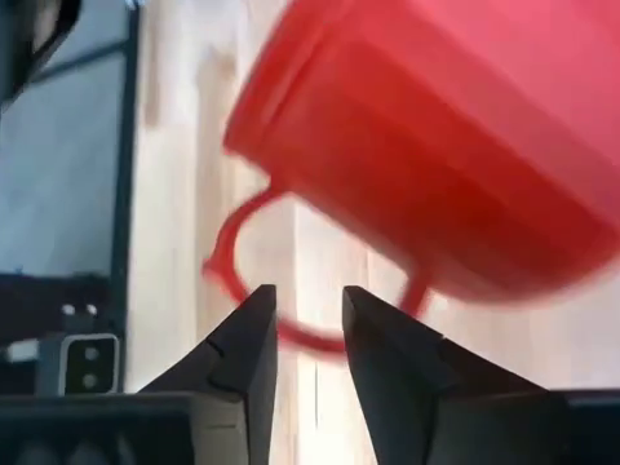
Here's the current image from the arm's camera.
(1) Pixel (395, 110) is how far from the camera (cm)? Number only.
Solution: 8.4
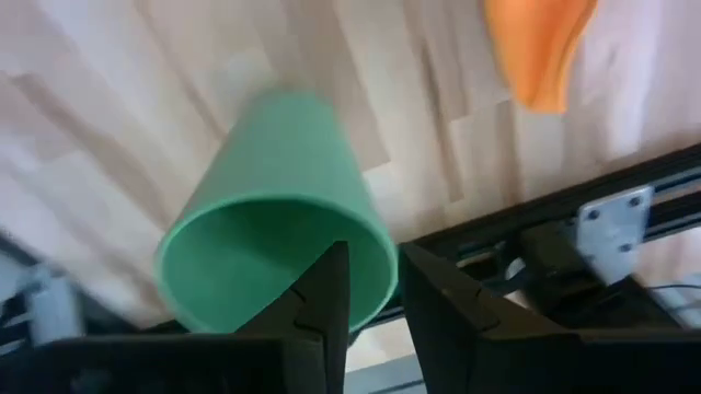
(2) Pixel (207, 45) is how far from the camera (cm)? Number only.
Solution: 18.9
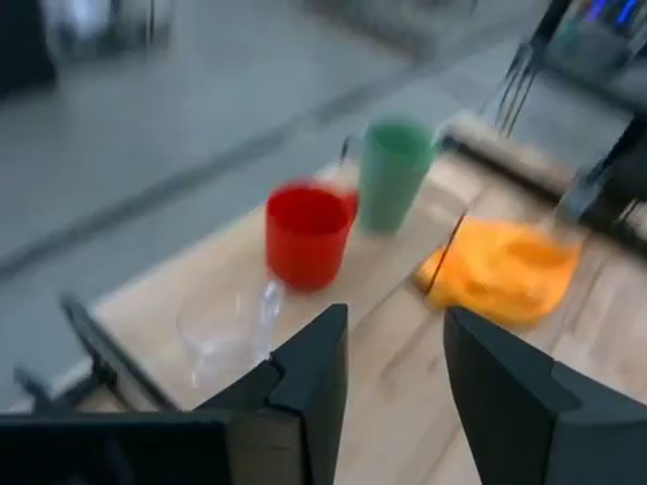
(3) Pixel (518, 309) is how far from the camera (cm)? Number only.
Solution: 66.0
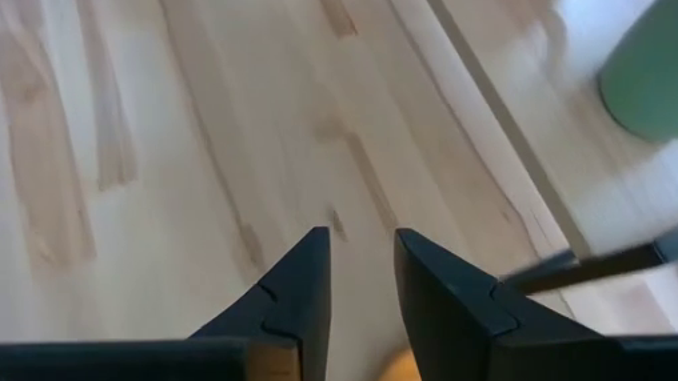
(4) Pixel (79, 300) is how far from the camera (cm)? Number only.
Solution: 29.8
